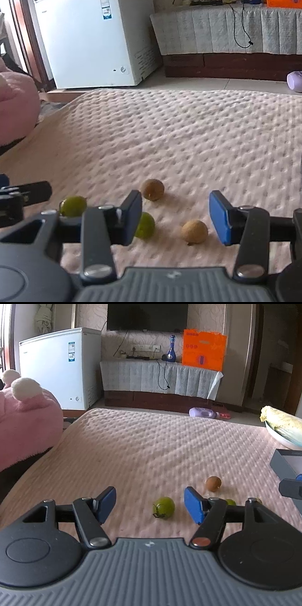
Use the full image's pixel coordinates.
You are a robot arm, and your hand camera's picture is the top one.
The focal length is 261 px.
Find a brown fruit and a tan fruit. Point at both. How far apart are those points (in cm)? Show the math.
Brown fruit: pixel (153, 188), depth: about 28.1 cm
Tan fruit: pixel (195, 231), depth: about 22.4 cm
Offset in the image plane: about 5.1 cm
Depth offset = 28.1 - 22.4 = 5.7 cm
Straight-line distance = sqrt(offset in the image plane^2 + depth offset^2) = sqrt(5.1^2 + 5.7^2) = 7.6 cm
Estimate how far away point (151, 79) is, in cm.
197.4
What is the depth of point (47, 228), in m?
0.073
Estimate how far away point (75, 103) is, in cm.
56.5
